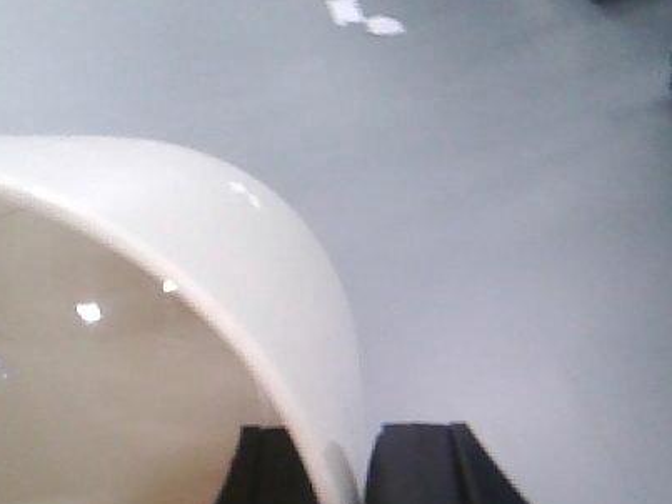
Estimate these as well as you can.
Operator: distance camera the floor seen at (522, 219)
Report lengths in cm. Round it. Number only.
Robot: 133
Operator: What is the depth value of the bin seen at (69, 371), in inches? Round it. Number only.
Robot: 8
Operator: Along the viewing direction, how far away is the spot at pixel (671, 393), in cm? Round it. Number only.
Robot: 113
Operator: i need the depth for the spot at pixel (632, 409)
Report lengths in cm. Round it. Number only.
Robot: 113
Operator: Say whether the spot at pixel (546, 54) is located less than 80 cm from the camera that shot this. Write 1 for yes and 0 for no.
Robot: 0
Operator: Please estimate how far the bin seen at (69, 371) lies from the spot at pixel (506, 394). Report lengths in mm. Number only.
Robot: 1022
